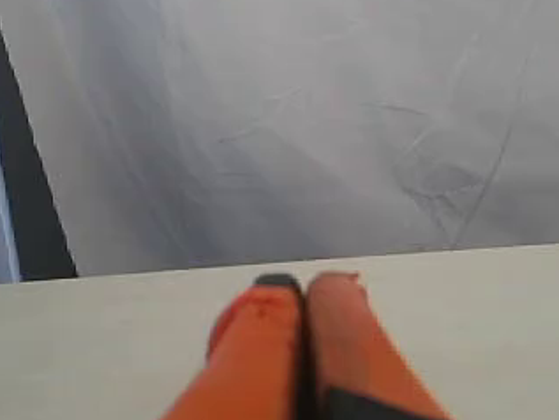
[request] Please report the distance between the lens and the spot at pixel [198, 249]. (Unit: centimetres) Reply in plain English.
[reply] Maybe 92.5 cm.
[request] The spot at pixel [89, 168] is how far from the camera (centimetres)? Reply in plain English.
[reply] Somewhere near 89.8 cm.
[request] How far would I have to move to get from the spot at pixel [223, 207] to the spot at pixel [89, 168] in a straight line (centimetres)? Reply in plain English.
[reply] Looks like 14.3 cm.
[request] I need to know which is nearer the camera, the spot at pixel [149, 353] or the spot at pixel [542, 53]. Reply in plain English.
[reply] The spot at pixel [149, 353] is closer.
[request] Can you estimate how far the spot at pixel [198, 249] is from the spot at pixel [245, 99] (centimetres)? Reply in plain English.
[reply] About 17.5 cm.
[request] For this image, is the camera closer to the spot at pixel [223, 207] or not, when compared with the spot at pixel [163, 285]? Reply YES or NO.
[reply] NO
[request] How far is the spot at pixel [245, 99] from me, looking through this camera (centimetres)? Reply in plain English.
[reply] It's about 85.0 cm away.
